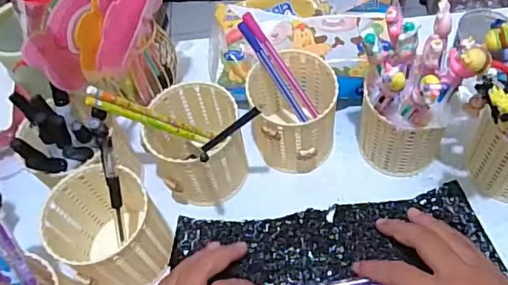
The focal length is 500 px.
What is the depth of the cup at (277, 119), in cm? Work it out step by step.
Edges: (292, 48), (292, 173)
True size ~ 12.5 cm
Size in the image = 173 - 48 = 125 px
Distance from the camera = focal length * true size / size in the image = 500 * 12.5 / 125 = 50.0 cm
